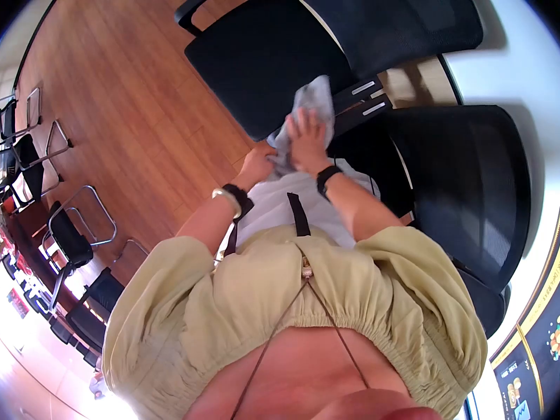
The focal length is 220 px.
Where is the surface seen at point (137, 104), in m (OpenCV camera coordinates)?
(-0.952, -0.719, 1.084)

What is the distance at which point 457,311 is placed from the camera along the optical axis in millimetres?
130

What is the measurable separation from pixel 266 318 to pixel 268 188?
0.557 meters

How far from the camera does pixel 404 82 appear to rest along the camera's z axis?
528 mm

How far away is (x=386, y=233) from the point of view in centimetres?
26.0

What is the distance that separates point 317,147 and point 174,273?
41.4 centimetres

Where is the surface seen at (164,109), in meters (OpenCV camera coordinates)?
(-0.709, -0.634, 1.092)

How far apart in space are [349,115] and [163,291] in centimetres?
53.7

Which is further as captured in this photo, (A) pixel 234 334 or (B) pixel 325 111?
(B) pixel 325 111

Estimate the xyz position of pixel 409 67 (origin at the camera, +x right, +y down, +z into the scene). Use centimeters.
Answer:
(38.1, -42.2, 44.3)

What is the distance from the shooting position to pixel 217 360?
0.136m

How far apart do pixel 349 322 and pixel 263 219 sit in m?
0.416

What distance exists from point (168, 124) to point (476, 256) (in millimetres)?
1628

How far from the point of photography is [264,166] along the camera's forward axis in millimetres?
482

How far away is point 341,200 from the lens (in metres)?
0.381

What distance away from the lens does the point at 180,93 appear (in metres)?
1.056

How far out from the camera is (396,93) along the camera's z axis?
630mm

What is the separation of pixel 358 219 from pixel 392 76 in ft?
1.955

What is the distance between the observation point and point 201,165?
1200 millimetres
